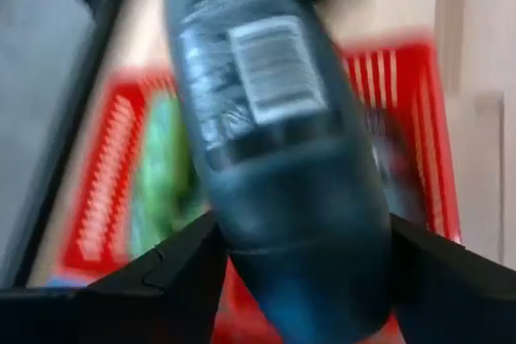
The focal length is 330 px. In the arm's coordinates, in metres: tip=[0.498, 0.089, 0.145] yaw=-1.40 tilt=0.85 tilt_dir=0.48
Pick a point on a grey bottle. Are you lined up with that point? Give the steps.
Grey bottle: pixel (282, 151)
Where the gripper would land if lowered vertically: (300, 221)
Gap right in the picture ≈ 0.007 m (measured in the arm's xy plane; from this camera angle, the point appears left of the landing spot)
Gap up in the picture ≈ 0.005 m
Picture right, in the arm's axes = (cos(yaw), sin(yaw)) = (cos(-1.40), sin(-1.40)) = (0.170, -0.985)
Picture up, in the arm's axes = (-sin(yaw), cos(yaw)) = (0.985, 0.170)
Move = gap right × picture right + gap up × picture up = 0.007 × (0.170, -0.985) + 0.005 × (0.985, 0.170) = (0.006, -0.006) m
Target = tip + move = (0.498, 0.089) + (0.006, -0.006) = (0.504, 0.083) m
Length of the move = √(0.006² + (-0.006)²) = 0.008 m
Lined up (within 0.02 m)? 0.008 < 0.02, so yes
